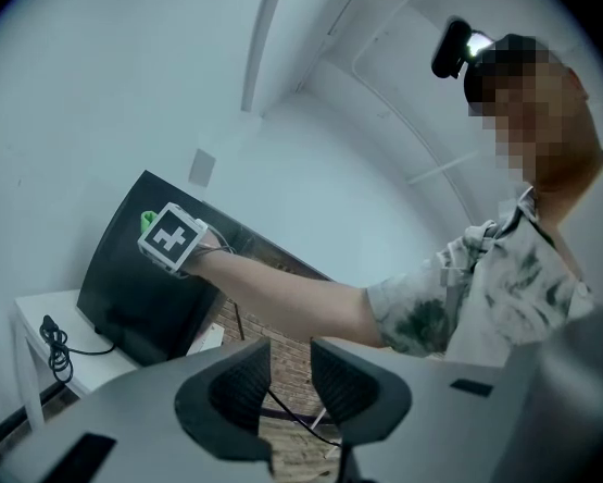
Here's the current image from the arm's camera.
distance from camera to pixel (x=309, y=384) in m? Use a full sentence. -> In this image, the depth of pixel (x=309, y=384) is roughly 1.24 m.
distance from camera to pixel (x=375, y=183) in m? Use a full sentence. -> In this image, the depth of pixel (x=375, y=183) is roughly 1.70 m.
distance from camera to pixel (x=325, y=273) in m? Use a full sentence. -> In this image, the depth of pixel (x=325, y=273) is roughly 1.31 m.
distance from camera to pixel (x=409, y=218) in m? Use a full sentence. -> In this image, the depth of pixel (x=409, y=218) is roughly 1.87 m.
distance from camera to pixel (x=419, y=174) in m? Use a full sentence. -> In this image, the depth of pixel (x=419, y=174) is roughly 1.79 m.
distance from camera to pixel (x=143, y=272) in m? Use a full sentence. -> In this image, the depth of pixel (x=143, y=272) is roughly 0.30 m.
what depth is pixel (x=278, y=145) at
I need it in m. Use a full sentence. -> From the lens, pixel (x=278, y=145) is about 1.32 m away.
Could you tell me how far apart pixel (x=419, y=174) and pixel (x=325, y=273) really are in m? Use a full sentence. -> Pixel (x=419, y=174) and pixel (x=325, y=273) sit about 1.78 m from each other.
